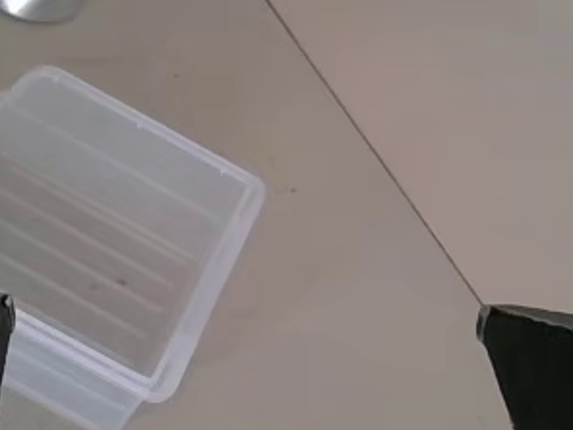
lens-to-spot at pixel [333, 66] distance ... 42.1 cm
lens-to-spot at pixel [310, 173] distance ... 35.9 cm
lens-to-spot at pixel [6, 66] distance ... 31.5 cm
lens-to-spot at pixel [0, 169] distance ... 27.8 cm
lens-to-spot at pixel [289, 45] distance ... 41.8 cm
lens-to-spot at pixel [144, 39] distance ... 36.6 cm
